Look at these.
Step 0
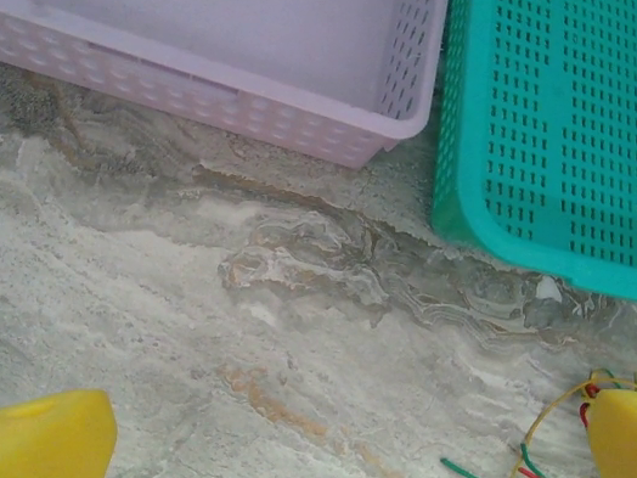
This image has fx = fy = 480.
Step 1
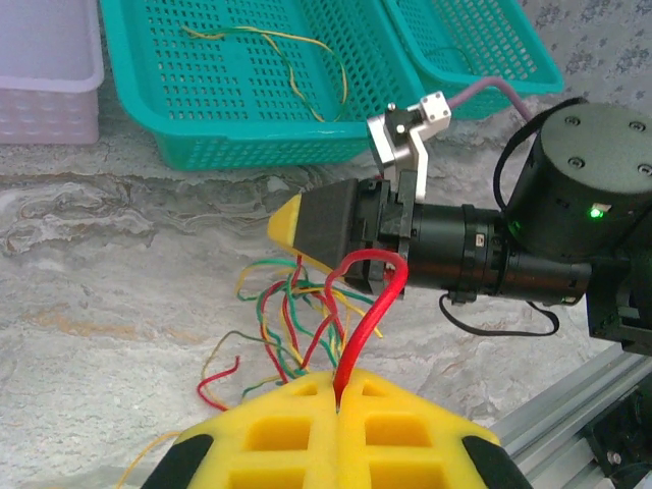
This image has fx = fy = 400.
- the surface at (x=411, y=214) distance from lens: 8.8in.
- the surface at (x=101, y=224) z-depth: 12.5in.
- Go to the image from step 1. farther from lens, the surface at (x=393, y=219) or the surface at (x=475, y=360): The surface at (x=475, y=360).
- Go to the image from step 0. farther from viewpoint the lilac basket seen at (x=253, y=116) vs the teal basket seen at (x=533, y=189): The teal basket.
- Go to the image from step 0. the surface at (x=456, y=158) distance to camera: 8.4in.
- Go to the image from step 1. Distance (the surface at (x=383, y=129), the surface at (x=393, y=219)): 3.1in.
